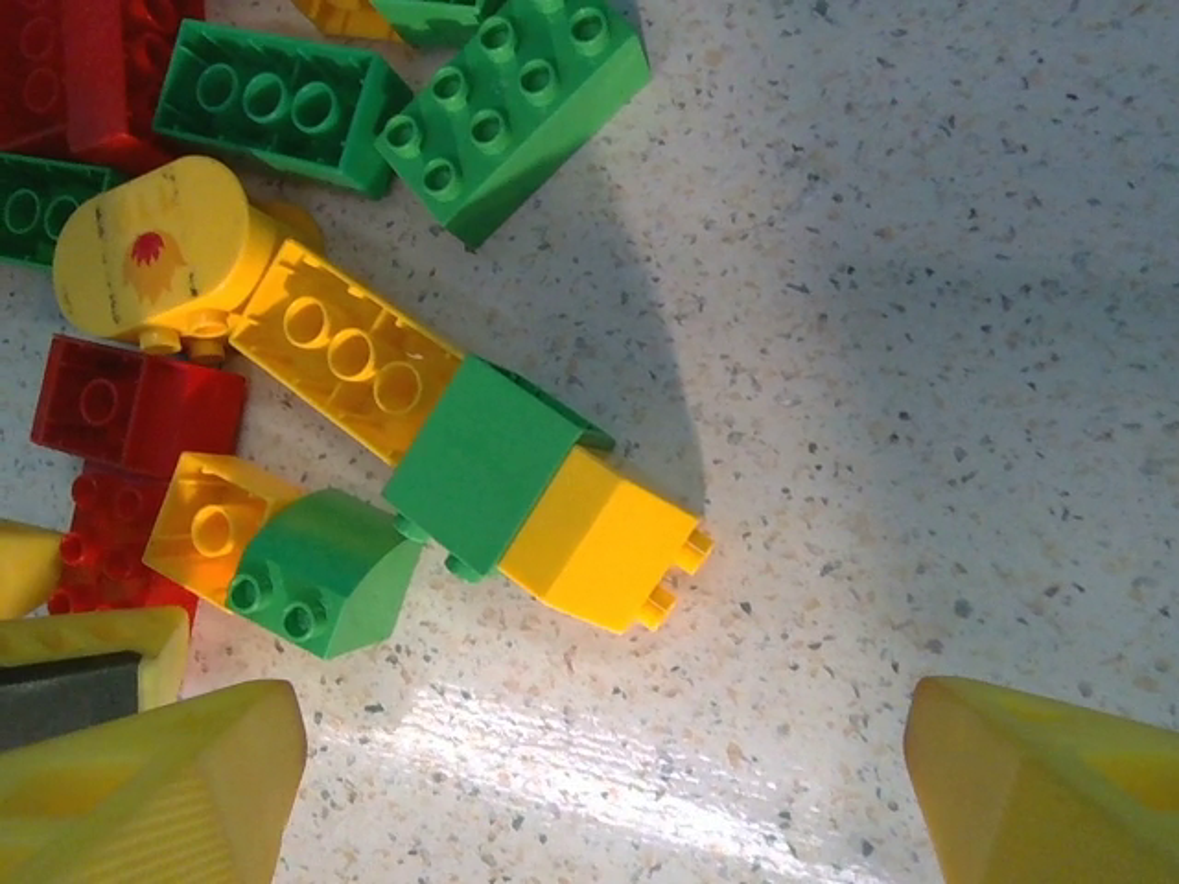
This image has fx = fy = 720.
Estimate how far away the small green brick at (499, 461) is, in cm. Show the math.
Actual size ≈ 3.9 cm
Edge pixels: (443, 546), (544, 394)
Size in the image = √((544 − 443)² + (546 − 394)²) = 182 px
Distance from the camera = focal length × actual size ÷ size in the image = 720 × 3.9 ÷ 182 = 15.4 cm
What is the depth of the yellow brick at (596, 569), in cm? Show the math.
Actual size ≈ 3.1 cm
Edge pixels: (569, 614), (647, 491)
Size in the image = √((647 − 569)² + (614 − 491)²) = 146 px
Distance from the camera = focal length × actual size ÷ size in the image = 720 × 3.1 ÷ 146 = 15.3 cm
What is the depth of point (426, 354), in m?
0.18
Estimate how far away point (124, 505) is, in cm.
19.7
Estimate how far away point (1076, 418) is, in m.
0.15
